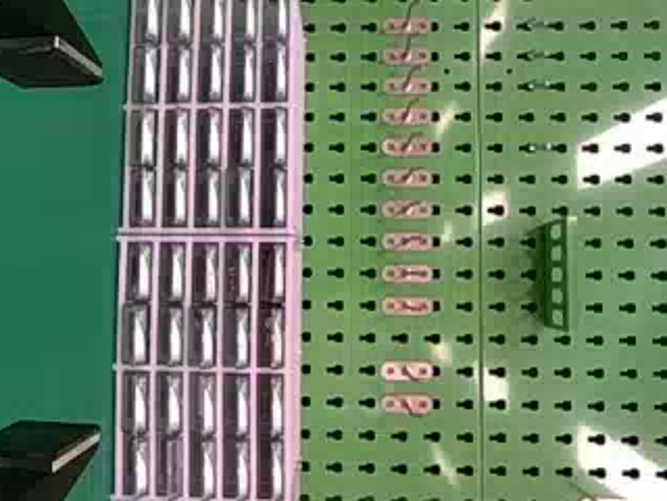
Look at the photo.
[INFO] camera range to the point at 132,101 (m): 0.57
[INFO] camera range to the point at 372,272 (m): 0.72
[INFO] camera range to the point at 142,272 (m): 0.55
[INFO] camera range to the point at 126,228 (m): 0.56
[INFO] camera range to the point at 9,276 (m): 0.38
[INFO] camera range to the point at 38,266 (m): 0.41
